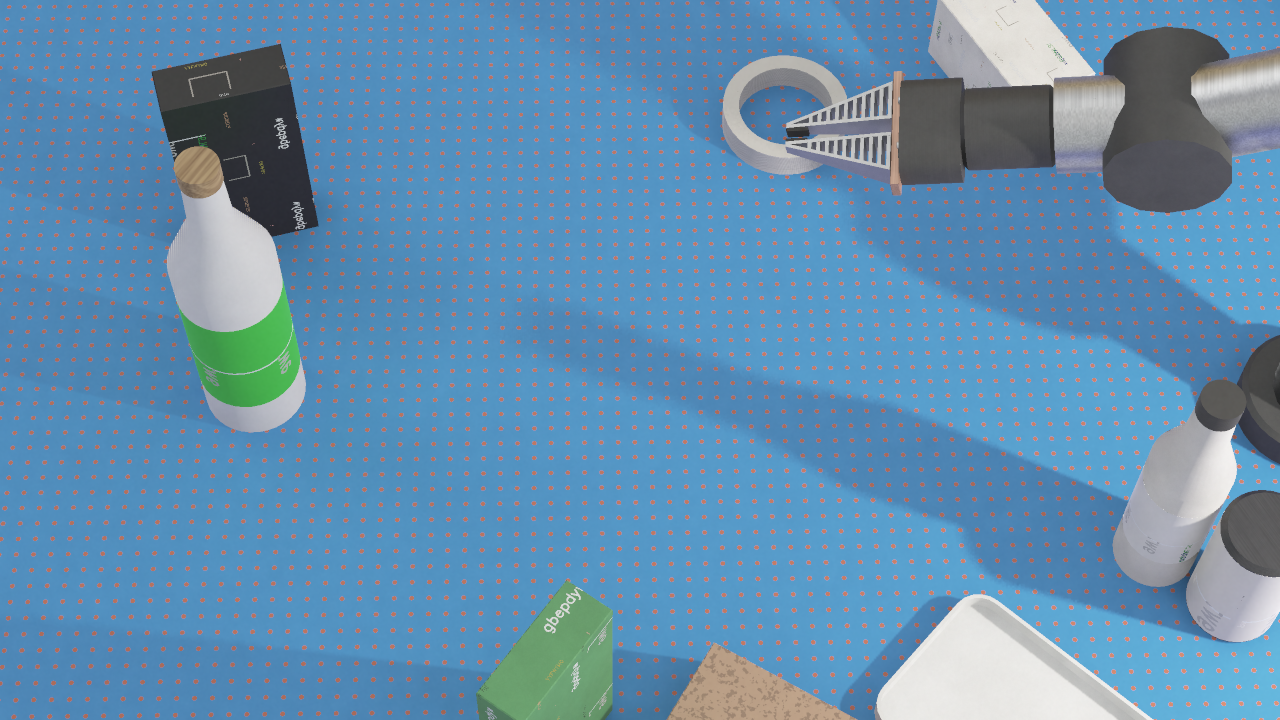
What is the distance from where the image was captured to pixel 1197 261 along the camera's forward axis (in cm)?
188.5

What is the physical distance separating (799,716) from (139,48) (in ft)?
2.623

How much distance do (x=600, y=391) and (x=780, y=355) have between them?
0.143 m

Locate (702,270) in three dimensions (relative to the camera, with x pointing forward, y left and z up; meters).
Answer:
(1.876, -0.049, 0.071)

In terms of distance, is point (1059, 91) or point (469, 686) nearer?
point (1059, 91)

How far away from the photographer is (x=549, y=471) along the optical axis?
1786 millimetres

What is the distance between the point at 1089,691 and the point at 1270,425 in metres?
0.250

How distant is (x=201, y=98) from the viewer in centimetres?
171.8

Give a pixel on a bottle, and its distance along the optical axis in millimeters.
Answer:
(233, 303), 1639 millimeters

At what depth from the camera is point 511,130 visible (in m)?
1.940

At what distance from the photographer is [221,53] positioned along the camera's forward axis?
1.975m

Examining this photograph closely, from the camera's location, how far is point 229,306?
1641mm

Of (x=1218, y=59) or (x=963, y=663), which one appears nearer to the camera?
(x=1218, y=59)

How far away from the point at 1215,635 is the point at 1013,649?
14.7 centimetres

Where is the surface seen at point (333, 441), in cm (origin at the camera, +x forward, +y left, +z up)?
(179.6, 23.1, -6.2)

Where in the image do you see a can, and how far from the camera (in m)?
(1239, 571), 1.631 m

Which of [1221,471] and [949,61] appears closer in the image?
[1221,471]

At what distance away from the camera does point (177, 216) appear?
189.5cm

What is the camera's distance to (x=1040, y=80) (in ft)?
6.166
